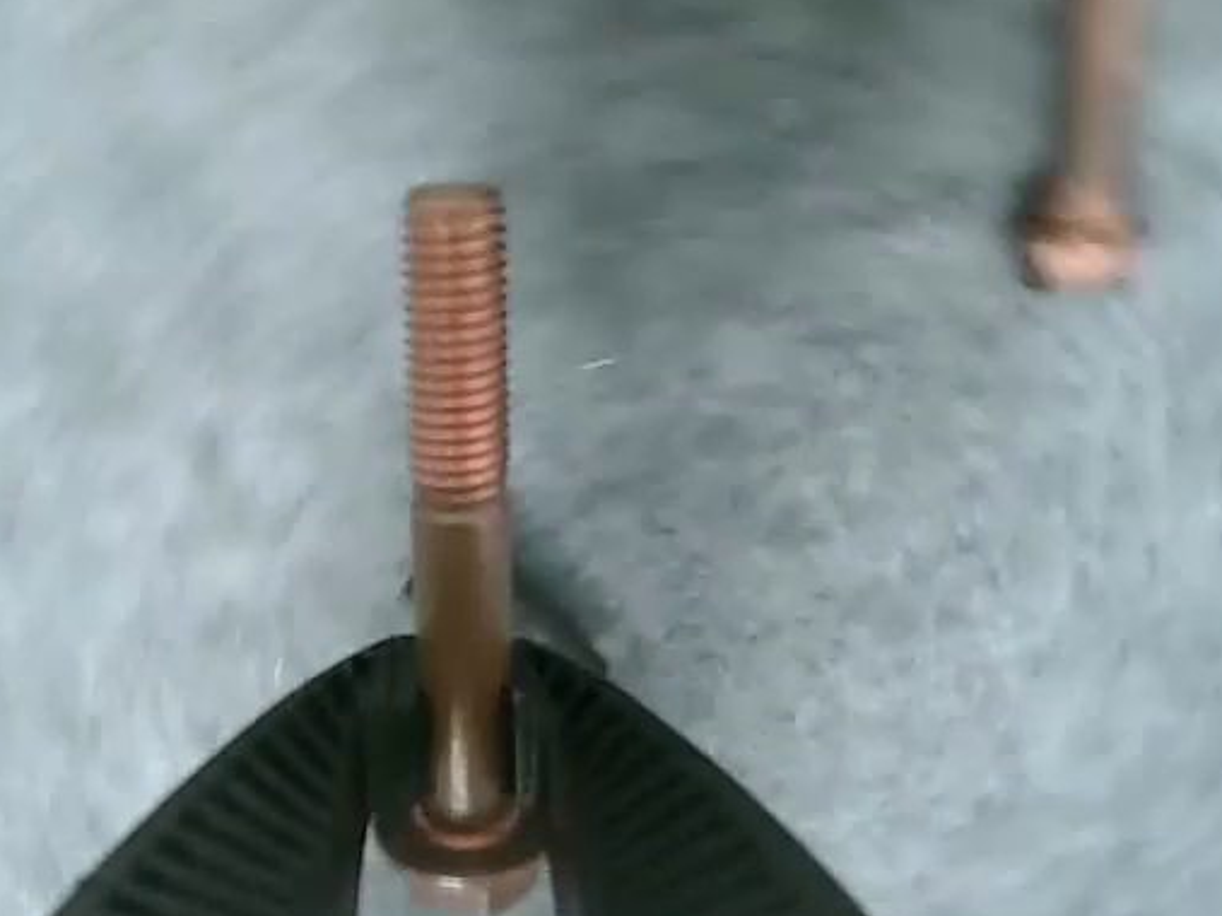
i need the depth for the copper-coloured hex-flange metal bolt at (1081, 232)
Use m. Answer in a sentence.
Relative to the camera, the copper-coloured hex-flange metal bolt at (1081, 232) sits at a depth of 0.158 m.
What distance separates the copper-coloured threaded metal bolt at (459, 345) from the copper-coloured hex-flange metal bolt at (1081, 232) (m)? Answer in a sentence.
The distance from the copper-coloured threaded metal bolt at (459, 345) to the copper-coloured hex-flange metal bolt at (1081, 232) is 0.103 m.
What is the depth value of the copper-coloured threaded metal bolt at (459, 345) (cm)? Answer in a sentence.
From the viewpoint of this photo, the copper-coloured threaded metal bolt at (459, 345) is 10.7 cm away.
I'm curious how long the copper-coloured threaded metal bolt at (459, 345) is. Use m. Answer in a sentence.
At its longest, the copper-coloured threaded metal bolt at (459, 345) measures roughly 0.067 m.
